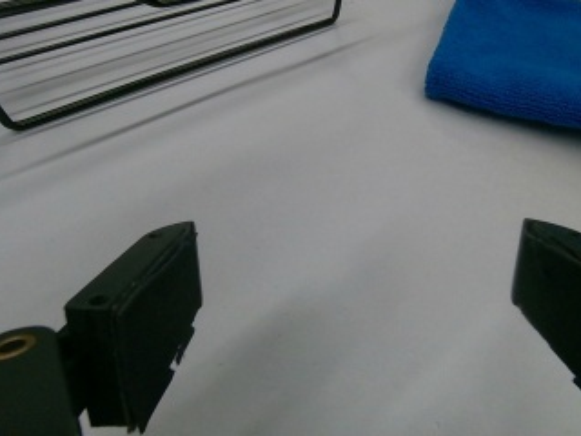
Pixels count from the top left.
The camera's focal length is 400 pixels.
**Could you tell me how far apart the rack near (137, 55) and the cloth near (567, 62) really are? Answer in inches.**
roughly 10.2 in

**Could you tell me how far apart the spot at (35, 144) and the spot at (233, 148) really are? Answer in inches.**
roughly 3.6 in

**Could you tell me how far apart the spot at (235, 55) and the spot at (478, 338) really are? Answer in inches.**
roughly 7.8 in

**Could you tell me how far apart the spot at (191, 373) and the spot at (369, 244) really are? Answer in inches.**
roughly 3.3 in

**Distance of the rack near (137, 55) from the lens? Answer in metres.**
roughly 0.233 m

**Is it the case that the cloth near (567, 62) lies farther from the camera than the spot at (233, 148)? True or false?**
true

